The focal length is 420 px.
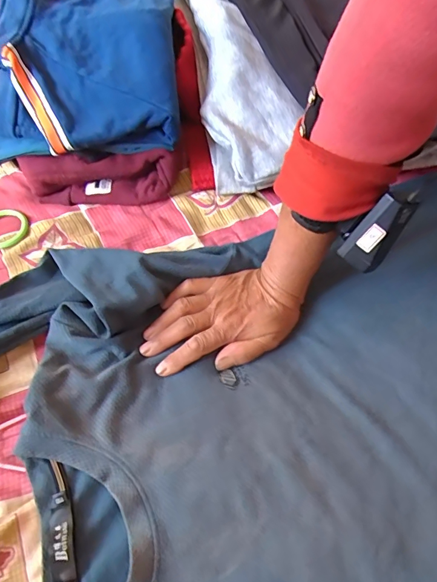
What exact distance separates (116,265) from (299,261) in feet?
0.600

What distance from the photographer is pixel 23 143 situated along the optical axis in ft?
1.587

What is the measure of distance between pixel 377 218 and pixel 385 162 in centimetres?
4.5

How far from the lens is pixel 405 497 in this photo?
0.349 m

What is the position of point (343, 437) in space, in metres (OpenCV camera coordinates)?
(0.109, 0.128, 0.376)

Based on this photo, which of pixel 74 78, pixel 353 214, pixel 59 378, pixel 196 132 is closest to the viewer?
pixel 353 214

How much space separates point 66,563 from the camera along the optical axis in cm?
31.5

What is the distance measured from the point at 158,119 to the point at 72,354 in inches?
10.65

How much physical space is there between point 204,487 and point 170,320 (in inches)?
6.17

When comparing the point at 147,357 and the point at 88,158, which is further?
the point at 88,158

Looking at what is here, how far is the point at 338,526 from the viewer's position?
1.112 ft

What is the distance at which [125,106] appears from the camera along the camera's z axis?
466 mm

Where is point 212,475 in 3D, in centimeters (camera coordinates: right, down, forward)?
(-0.6, 15.4, 35.7)

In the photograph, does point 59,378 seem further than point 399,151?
Yes

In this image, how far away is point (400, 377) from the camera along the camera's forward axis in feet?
1.323

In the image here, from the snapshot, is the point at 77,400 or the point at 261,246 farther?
the point at 261,246

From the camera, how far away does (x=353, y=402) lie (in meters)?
0.392

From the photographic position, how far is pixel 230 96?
0.503m

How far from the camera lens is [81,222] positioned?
503 millimetres

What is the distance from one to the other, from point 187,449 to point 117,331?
0.130 m

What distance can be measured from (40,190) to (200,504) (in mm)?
391

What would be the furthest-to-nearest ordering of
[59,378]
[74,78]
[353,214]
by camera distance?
[74,78], [59,378], [353,214]

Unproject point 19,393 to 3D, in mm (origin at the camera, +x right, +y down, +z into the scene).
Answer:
(-188, 97, 396)
